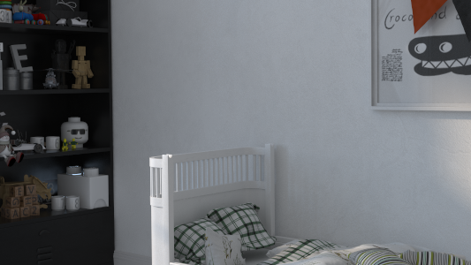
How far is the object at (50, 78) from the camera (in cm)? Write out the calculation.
Opposite edges: (19, 75), (92, 75)
True span ≈ 36.6 cm
Span in pixels = 92 - 19 = 73 px
Focal length ≈ 780 px
Depth = focal length * true span / span in pixels = 780 * 36.6 / 73 = 391.1 cm
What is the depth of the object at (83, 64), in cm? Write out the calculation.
Opposite edges: (81, 45), (82, 88)
True span ≈ 22.3 cm
Span in pixels = sqrt((82 - 81)^2 + (88 - 45)^2) = 43 px
Depth = focal length * true span / span in pixels = 780 * 22.3 / 43 = 404.5 cm
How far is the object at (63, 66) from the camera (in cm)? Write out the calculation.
Opposite edges: (63, 40), (58, 87)
True span ≈ 24.8 cm
Span in pixels = sqrt((63 - 58)^2 + (87 - 40)^2) = 47 px
Depth = focal length * true span / span in pixels = 780 * 24.8 / 47 = 411.6 cm
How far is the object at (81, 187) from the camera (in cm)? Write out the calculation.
Opposite edges: (57, 188), (108, 188)
True span ≈ 26.5 cm
Span in pixels = 108 - 57 = 51 px
Depth = focal length * true span / span in pixels = 780 * 26.5 / 51 = 405.3 cm
